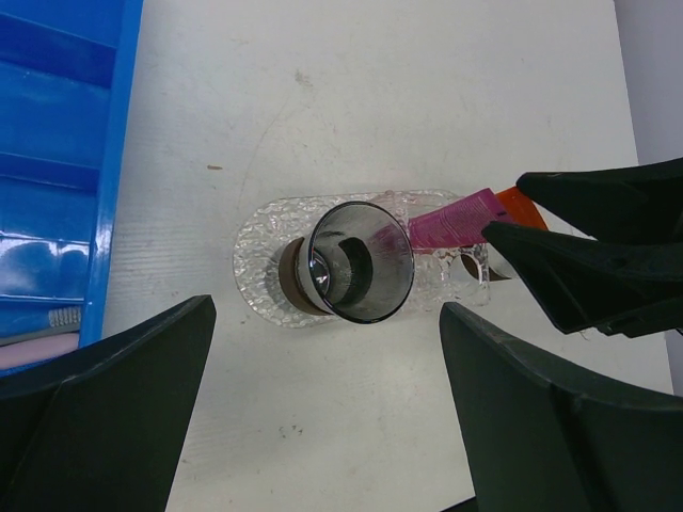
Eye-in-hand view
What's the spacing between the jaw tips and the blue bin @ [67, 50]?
about 26.5 centimeters
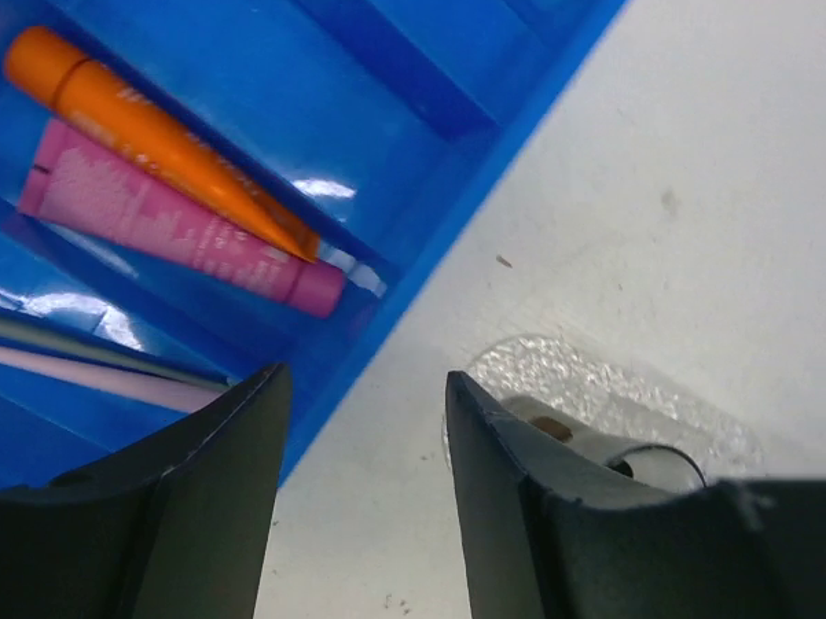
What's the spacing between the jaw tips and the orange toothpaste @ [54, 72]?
about 18.8 centimeters
